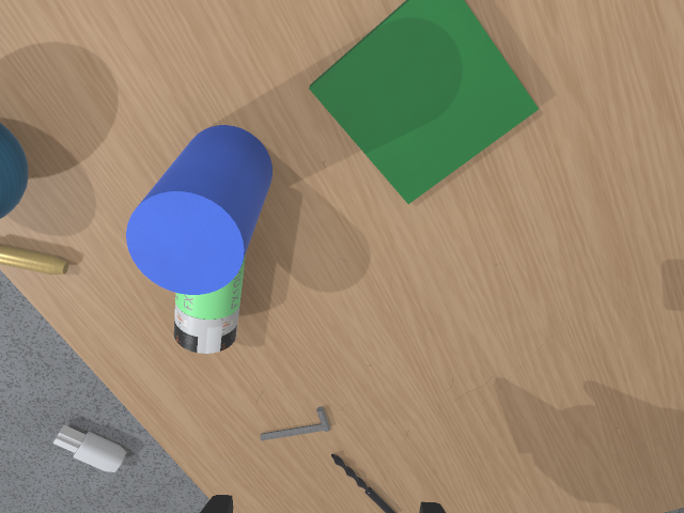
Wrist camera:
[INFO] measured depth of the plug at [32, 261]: 30.0 centimetres
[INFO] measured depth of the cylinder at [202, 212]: 20.6 centimetres
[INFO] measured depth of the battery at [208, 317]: 28.7 centimetres
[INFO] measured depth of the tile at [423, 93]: 25.4 centimetres
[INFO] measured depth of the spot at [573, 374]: 33.9 centimetres
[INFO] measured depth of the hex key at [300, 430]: 36.3 centimetres
